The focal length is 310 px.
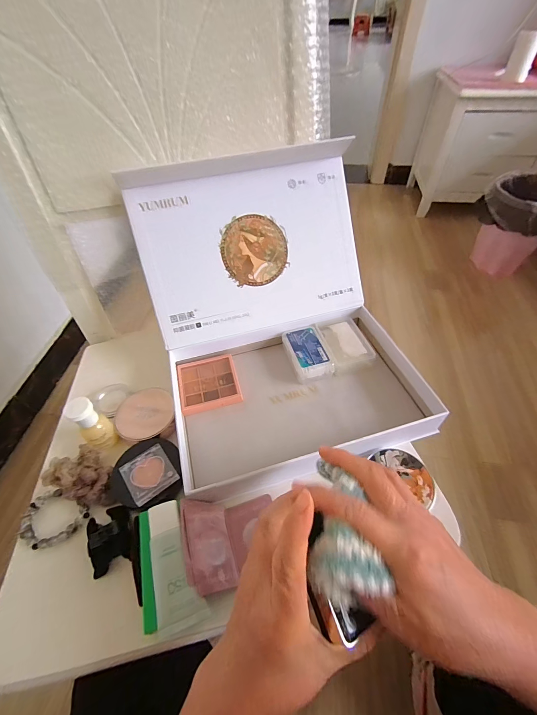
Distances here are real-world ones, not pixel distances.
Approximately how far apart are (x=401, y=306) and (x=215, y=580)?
41.77 inches

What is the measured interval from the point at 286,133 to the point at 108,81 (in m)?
0.202

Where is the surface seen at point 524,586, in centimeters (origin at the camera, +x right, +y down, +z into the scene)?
(49.5, 44.4, 60.1)

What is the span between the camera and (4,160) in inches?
13.33

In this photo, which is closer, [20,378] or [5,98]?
[5,98]

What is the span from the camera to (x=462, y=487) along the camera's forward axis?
72.7 cm

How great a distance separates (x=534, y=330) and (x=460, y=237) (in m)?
0.526

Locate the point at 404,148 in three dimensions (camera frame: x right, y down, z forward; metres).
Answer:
(0.647, -0.994, 1.480)

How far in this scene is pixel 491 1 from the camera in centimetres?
116.3

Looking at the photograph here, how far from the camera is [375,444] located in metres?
0.357

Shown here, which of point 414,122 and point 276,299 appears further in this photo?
point 414,122

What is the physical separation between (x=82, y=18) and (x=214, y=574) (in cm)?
53.3

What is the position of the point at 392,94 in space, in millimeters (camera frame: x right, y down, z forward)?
(532, -1133, 1339)

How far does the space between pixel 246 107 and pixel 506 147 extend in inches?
50.25

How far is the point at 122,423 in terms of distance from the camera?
37.2cm

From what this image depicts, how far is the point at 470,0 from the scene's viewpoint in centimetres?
119.1

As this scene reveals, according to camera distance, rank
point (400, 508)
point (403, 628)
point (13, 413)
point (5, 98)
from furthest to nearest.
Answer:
point (13, 413)
point (5, 98)
point (400, 508)
point (403, 628)

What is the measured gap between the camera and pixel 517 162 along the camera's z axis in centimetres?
118.2

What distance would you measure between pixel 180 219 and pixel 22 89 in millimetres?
186

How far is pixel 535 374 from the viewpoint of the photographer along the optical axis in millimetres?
911

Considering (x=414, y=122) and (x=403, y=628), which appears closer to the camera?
(x=403, y=628)

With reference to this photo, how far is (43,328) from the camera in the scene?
87.0cm

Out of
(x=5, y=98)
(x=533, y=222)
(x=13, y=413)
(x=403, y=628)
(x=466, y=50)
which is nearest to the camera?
(x=403, y=628)
